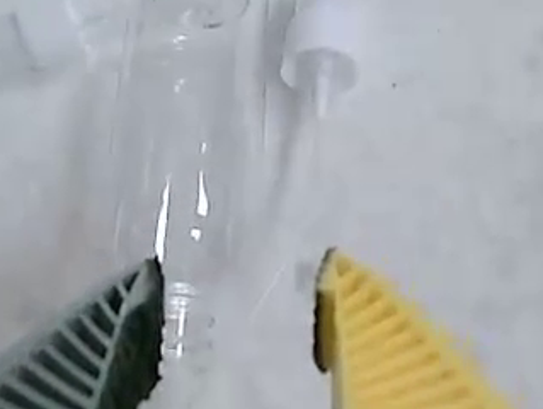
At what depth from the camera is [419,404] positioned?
0.096 meters

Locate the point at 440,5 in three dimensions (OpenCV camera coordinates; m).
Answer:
(0.058, -0.068, 0.262)

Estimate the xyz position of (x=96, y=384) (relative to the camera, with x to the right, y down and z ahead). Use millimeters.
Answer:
(-21, 22, 95)

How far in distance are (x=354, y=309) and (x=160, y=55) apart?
0.159 m

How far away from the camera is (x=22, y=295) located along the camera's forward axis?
0.728 ft

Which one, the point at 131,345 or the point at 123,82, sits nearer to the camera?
the point at 131,345

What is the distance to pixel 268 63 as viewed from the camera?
24.8 centimetres

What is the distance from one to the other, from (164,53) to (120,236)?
0.212ft

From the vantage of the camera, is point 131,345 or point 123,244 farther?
point 123,244

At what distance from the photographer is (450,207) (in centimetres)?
22.9

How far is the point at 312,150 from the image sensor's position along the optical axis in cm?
23.6

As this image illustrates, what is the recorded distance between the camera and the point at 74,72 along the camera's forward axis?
9.79 inches

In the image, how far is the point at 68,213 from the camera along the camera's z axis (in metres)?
0.232

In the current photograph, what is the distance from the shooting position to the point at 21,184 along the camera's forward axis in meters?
0.236

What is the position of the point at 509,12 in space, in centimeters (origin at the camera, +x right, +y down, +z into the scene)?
(8.0, -6.4, 25.8)

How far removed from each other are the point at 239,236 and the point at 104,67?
0.245ft

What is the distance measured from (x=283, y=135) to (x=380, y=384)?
0.144 meters

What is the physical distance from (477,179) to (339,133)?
0.140ft

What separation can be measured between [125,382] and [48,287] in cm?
12.6

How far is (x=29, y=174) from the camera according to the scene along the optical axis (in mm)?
237

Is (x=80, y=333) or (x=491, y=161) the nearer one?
(x=80, y=333)
